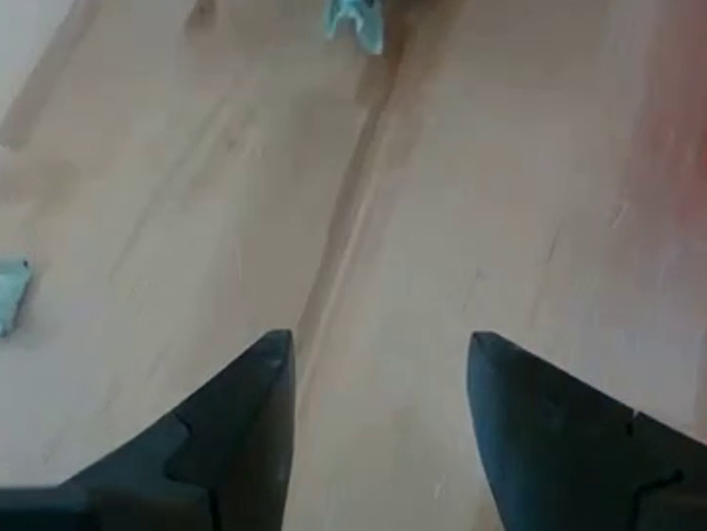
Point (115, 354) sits 16.9cm from the camera.
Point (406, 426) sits 16.0cm from the camera.
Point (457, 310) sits 17.0cm from the camera.
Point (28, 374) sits 16.8cm from the camera.
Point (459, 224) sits 17.9cm from the camera.
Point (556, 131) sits 18.8cm from the camera.
